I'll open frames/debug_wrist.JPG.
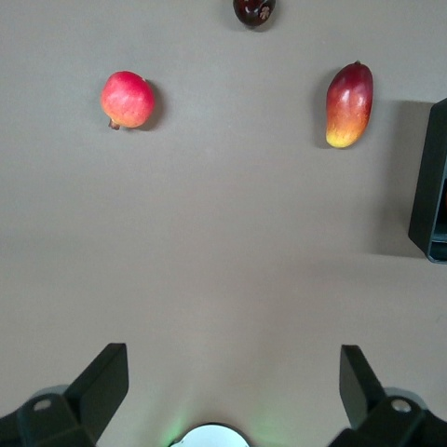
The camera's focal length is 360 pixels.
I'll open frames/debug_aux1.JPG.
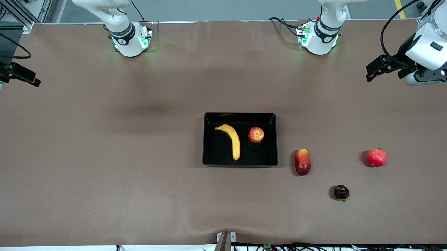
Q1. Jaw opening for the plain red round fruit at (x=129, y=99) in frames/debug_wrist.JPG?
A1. I'd put it at 78 mm.

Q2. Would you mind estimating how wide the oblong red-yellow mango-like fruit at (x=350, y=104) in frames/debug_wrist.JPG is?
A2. Around 66 mm across.

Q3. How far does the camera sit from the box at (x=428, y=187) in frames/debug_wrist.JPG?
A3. 537 mm or so.

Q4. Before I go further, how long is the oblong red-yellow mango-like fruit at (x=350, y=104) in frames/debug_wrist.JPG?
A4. My estimate is 115 mm.

